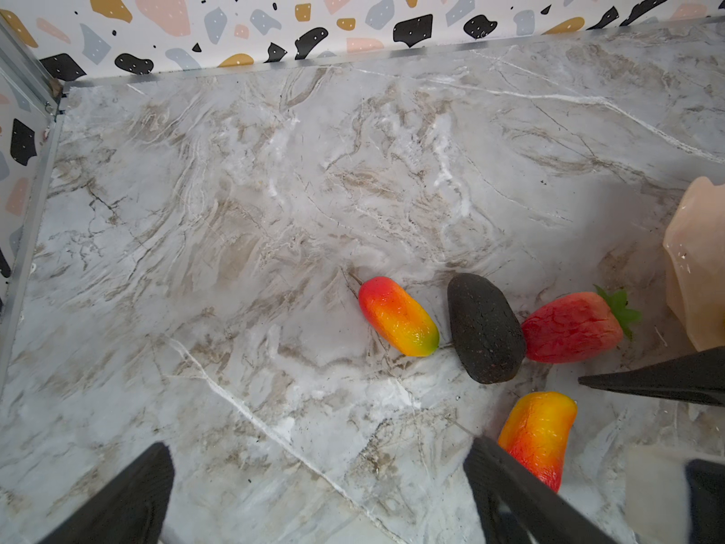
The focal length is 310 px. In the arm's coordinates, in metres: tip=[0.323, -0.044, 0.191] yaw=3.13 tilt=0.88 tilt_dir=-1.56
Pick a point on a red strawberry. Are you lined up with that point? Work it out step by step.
Red strawberry: at (579, 325)
Going straight down, the gripper lands at: (321, 438)
Error right in the picture ~ 0.214 m
Error up in the picture ~ 0.078 m
Picture right, in the arm's axes = (cos(yaw), sin(yaw)) = (cos(3.13), sin(3.13)) = (-1.000, 0.012)
Picture up, in the arm's axes = (-sin(yaw), cos(yaw)) = (-0.012, -1.000)
Move = error right * picture right + error up * picture up = 0.214 * (-1.000, 0.012) + 0.078 * (-0.012, -1.000) = (-0.215, -0.075) m
New position = tip + move = (0.323, -0.044) + (-0.215, -0.075) = (0.108, -0.119) m
Distance to move = sqrt((-0.215)**2 + (-0.075)**2) = 0.228 m
Lined up (within 0.02 m)? 0.228 >= 0.02, so no
